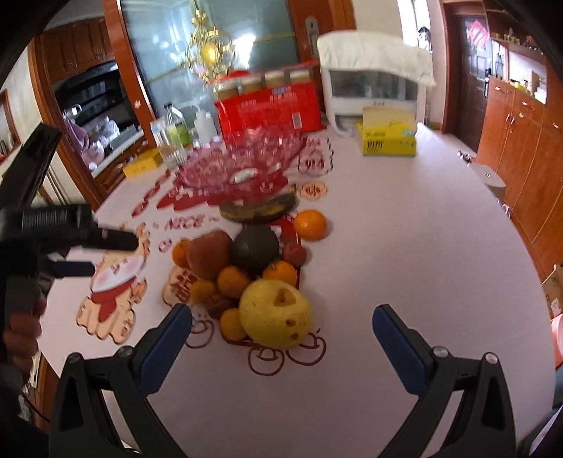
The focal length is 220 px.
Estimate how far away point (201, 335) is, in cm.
23.2
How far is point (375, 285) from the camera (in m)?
0.238
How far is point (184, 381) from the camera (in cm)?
19.4
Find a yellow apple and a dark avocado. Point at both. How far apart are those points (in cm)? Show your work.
Yellow apple: pixel (276, 317), depth ≈ 17.6 cm
Dark avocado: pixel (255, 247), depth ≈ 24.6 cm
Offset in the image plane ≈ 6.4 cm
Depth offset = 24.6 - 17.6 = 7.0 cm
Total distance = √(offset in the image plane² + depth offset²) = √(6.4² + 7.0²) = 9.5 cm
